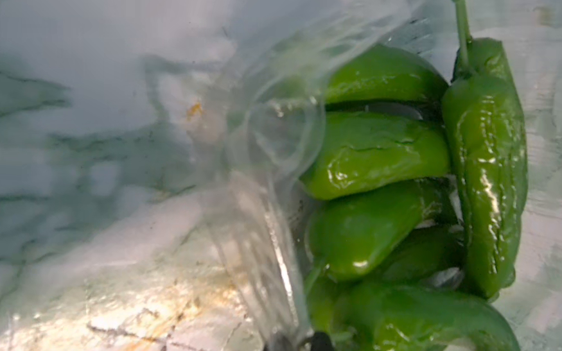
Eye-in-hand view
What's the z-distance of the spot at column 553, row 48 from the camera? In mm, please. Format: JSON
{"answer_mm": 224}
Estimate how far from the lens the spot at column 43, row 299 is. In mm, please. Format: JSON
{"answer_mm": 116}
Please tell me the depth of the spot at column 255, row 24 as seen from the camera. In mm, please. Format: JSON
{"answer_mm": 127}
